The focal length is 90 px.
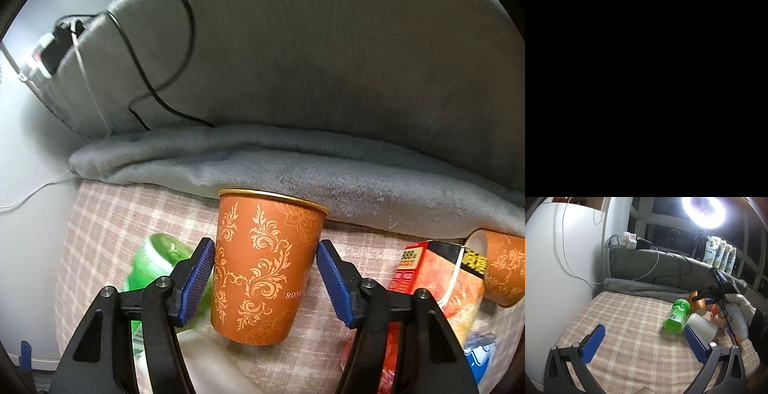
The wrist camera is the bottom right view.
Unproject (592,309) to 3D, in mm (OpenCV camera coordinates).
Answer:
(-192, 42, 302)

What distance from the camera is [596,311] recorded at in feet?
0.970

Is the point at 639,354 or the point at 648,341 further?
the point at 648,341

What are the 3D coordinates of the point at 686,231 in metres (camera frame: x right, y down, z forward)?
(0.511, -0.810, 0.847)

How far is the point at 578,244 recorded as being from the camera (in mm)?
238

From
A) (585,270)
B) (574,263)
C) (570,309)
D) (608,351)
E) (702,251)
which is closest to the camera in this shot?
(608,351)

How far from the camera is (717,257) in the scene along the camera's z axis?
448 millimetres

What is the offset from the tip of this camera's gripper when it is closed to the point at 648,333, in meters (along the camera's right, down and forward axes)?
(0.012, 0.069, 0.125)

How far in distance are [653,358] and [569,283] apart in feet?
1.166

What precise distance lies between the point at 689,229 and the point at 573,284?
1.232 meters

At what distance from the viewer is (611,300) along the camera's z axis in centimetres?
36.1

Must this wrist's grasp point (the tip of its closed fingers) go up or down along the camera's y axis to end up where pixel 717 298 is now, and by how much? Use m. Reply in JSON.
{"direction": "up", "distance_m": 0.033}

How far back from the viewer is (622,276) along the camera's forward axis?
1.463ft

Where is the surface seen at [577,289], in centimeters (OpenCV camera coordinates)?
(-26.9, -3.2, 30.4)

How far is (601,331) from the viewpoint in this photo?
0.308 ft

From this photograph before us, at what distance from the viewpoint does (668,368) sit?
167mm

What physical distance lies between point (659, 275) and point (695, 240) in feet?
0.902

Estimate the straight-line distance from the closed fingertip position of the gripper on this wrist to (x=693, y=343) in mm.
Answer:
74

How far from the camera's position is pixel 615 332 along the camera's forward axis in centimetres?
24.0

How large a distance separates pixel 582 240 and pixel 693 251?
530 mm

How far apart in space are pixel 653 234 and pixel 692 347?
1.216 m

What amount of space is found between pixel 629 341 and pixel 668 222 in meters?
1.193

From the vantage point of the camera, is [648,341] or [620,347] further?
[648,341]

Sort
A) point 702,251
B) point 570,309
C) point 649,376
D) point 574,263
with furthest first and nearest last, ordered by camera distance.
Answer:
point 702,251, point 570,309, point 574,263, point 649,376

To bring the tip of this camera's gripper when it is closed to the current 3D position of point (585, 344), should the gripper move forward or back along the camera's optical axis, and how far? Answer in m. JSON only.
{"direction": "back", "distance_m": 0.066}

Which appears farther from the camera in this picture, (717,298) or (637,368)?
(717,298)

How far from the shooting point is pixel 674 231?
883 millimetres
